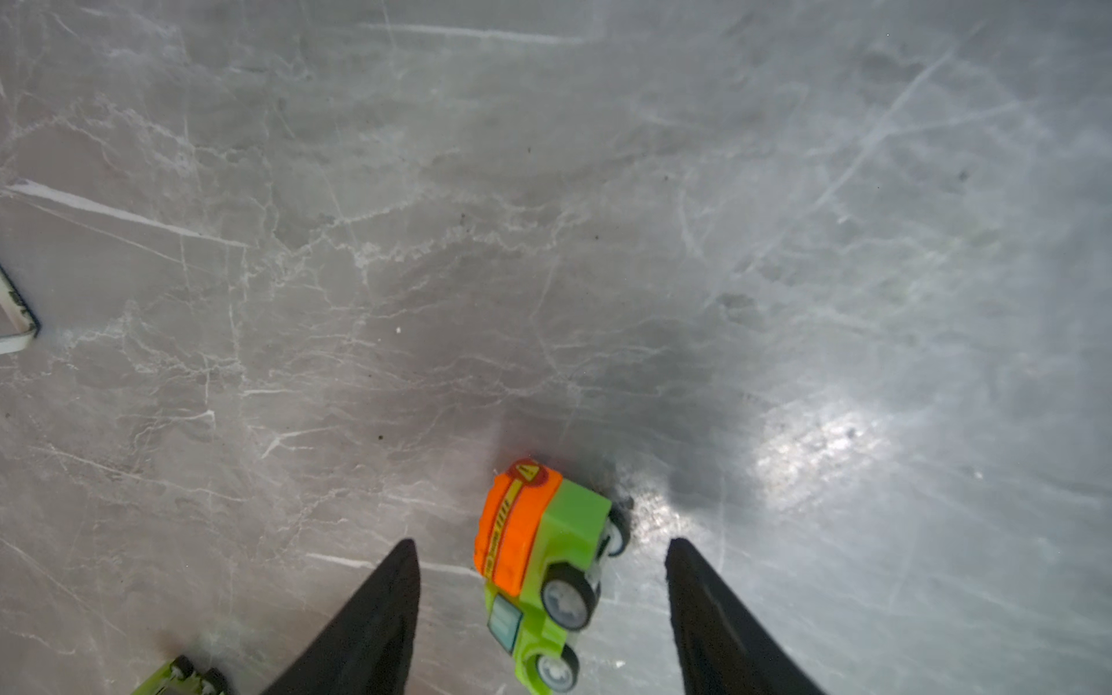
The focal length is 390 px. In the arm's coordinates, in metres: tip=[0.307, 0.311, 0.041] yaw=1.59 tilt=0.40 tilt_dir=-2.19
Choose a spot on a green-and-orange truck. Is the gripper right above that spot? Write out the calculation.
Green-and-orange truck: pixel (542, 542)
Where the gripper would land: (540, 552)
Gap right in the image ≈ 0.000 m
Gap up in the image ≈ 0.002 m
Image right, in the arm's axes = (cos(yaw), sin(yaw)) = (cos(1.59), sin(1.59)) = (-0.019, 1.000)
Image up, in the arm's axes = (-sin(yaw), cos(yaw)) = (-1.000, -0.019)
Move = gap right × image right + gap up × image up = 0.000 × (-0.019, 1.000) + 0.002 × (-1.000, -0.019) = (-0.002, 0.000) m
Target = tip + move = (0.307, 0.311) + (-0.002, 0.000) = (0.305, 0.311) m
Distance to move = √((-0.002)² + 0.000²) = 0.002 m
Lined up (within 0.02 m)? 0.002 < 0.02, so yes
